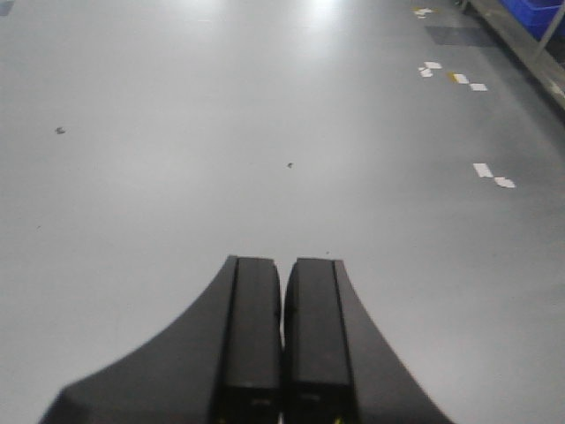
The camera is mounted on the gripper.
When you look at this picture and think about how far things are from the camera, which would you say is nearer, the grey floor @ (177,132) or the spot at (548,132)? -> the grey floor @ (177,132)
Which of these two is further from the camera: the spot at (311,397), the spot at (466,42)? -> the spot at (466,42)
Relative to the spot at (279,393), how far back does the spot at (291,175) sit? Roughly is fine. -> 1.4 metres
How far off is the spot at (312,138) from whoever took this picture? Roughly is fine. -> 1.6 metres
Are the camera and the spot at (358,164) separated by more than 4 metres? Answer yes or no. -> no
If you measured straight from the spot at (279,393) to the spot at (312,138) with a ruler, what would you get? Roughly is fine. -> 1.5 metres
